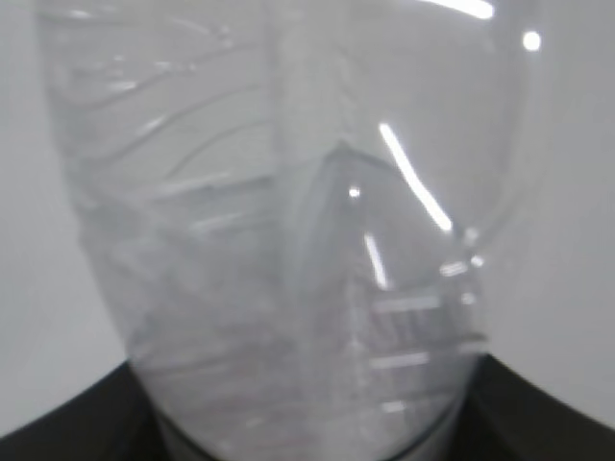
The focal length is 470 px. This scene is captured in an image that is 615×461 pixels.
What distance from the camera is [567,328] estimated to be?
10.45 inches

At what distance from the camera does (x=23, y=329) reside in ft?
0.671

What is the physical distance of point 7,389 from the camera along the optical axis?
22.6 cm

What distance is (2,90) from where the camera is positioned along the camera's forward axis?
27.2 cm

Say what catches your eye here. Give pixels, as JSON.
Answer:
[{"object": "bottle", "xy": [287, 240]}]

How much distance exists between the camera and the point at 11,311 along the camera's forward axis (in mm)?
207

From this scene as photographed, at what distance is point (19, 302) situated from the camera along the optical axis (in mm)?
210

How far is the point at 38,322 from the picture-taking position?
205 millimetres
